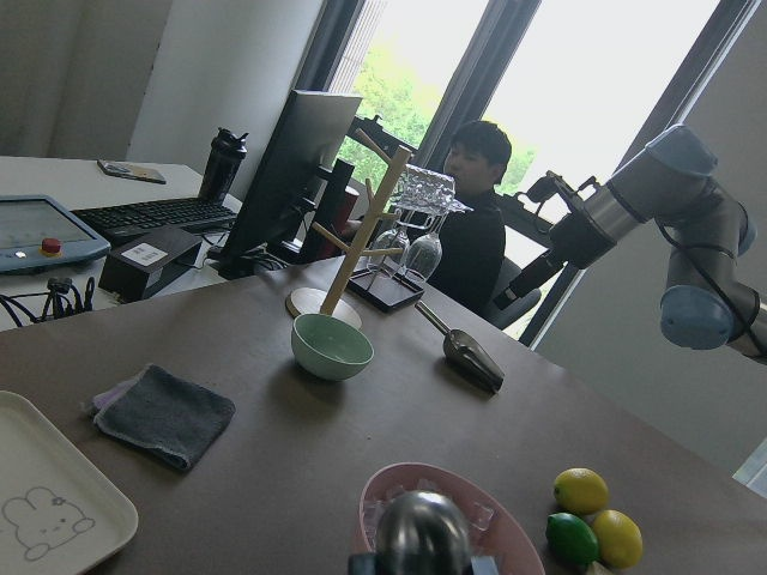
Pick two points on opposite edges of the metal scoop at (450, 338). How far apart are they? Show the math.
Physical size ~ 23.0 cm
Opposite edges: (415, 305), (500, 386)
Apparent size = sqrt((500 - 415)**2 + (386 - 305)**2) = 117 px
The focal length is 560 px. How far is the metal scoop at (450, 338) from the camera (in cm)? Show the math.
Distance = focal length * physical size / apparent size = 560 * 23.0 / 117 = 110.1 cm
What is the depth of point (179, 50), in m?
2.212
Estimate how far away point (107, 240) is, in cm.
110.4
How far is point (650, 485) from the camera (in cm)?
102.0
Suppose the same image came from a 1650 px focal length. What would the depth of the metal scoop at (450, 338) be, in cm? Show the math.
Distance = focal length * physical size / apparent size = 1650 * 23.0 / 117 = 324.4 cm
